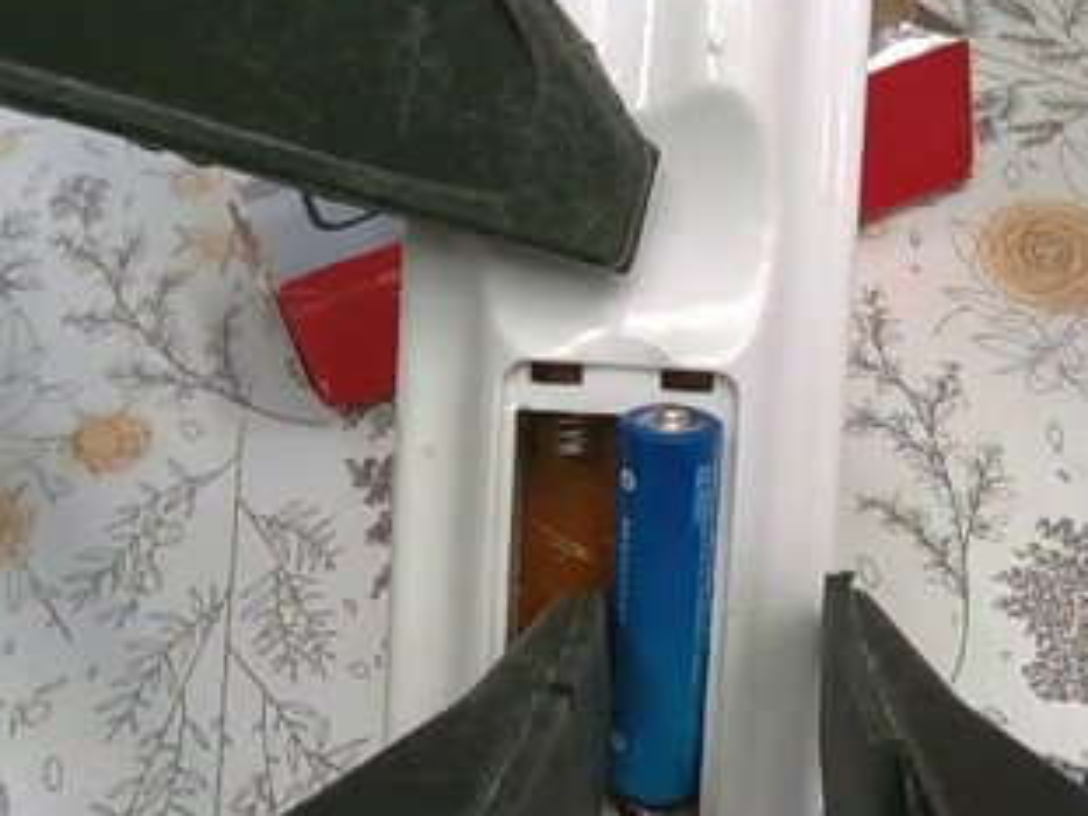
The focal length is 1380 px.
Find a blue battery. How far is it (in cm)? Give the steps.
Location: (669, 446)
Edges: (655, 807), (672, 405)
Size in the image = √((672 − 655)² + (807 − 405)²) = 402 px
Real size ≈ 4.3 cm
Depth = focal length × real size / size in the image = 1380 × 4.3 / 402 = 14.8 cm
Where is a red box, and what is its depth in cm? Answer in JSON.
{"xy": [327, 257], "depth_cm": 31.7}
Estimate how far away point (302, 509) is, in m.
0.332
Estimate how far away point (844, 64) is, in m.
0.143
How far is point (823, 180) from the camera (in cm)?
14.3
